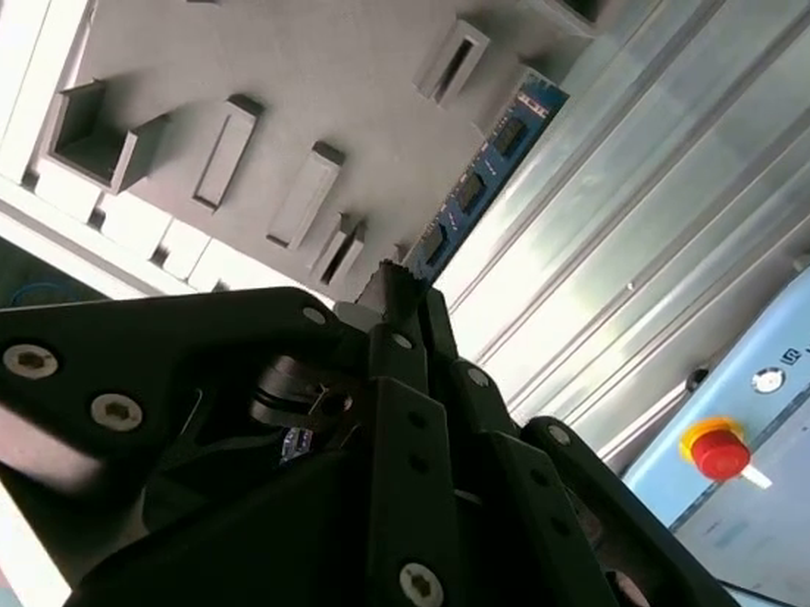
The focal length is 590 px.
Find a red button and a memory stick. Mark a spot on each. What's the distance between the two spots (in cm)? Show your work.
Red button: at (718, 449), depth ≈ 33.1 cm
Memory stick: at (490, 155), depth ≈ 15.3 cm
Offset across the image ≈ 20.2 cm
Depth offset = 33.1 - 15.3 = 17.8 cm
Distance = sqrt(offset across the image^2 + depth offset^2) = sqrt(20.2^2 + 17.8^2) = 26.9 cm
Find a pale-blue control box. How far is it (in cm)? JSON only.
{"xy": [762, 515], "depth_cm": 38.5}
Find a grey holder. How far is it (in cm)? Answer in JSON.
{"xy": [228, 153], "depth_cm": 29.3}
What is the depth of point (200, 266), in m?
0.34
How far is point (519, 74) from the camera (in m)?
0.28
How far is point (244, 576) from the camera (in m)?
0.07
